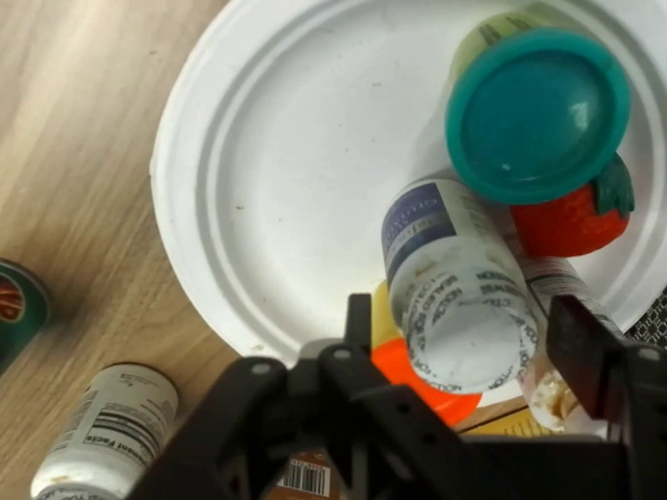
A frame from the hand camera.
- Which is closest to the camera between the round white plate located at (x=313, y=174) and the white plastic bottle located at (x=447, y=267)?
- the white plastic bottle
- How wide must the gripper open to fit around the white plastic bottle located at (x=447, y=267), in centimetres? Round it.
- about 4cm
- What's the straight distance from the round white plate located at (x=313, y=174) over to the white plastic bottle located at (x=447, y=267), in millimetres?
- about 83mm
